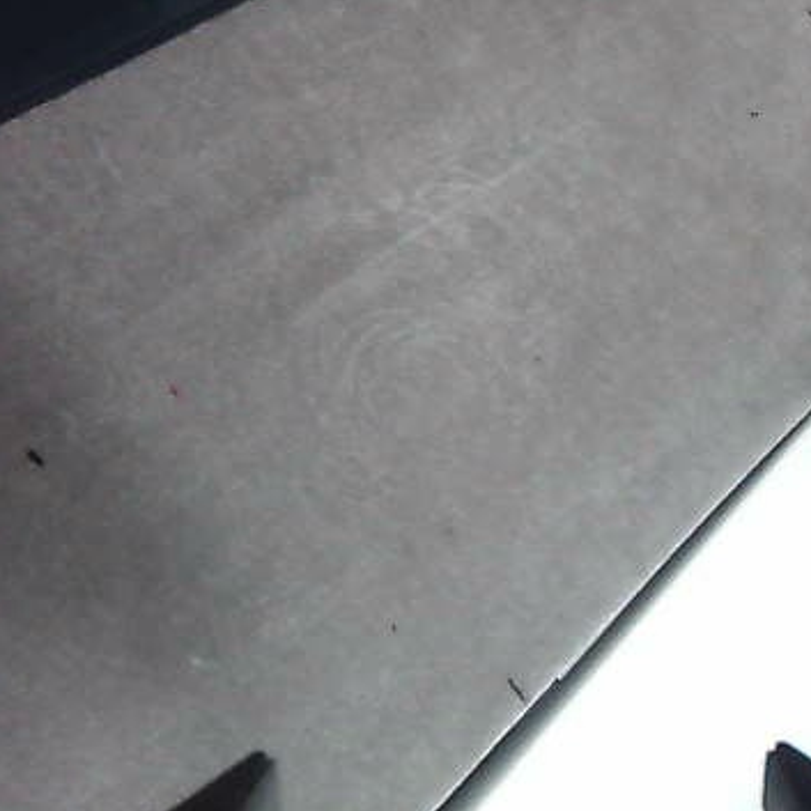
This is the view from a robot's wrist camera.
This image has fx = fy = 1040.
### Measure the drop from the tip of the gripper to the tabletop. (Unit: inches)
7.7 inches.

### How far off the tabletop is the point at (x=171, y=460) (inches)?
0.0 inches.

